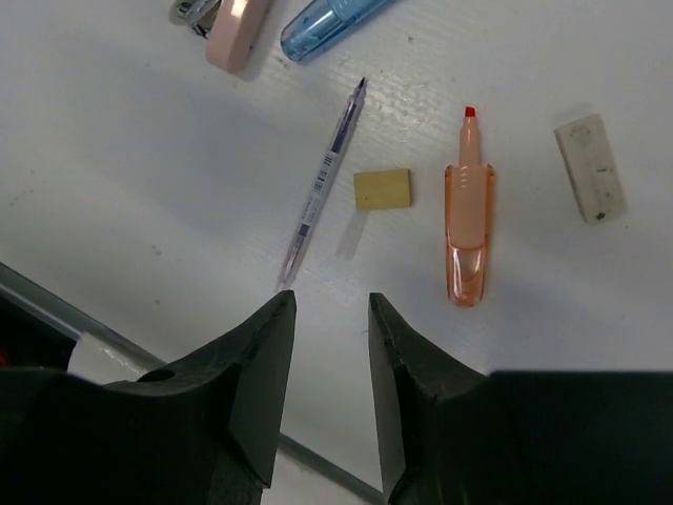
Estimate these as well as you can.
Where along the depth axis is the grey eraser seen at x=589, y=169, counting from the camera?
21.3 centimeters.
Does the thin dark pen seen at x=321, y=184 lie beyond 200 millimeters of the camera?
Yes.
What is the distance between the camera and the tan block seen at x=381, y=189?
24.1 centimeters.
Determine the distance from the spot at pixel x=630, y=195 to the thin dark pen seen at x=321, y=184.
17.3 centimeters.
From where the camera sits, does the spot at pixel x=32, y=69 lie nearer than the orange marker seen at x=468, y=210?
No.
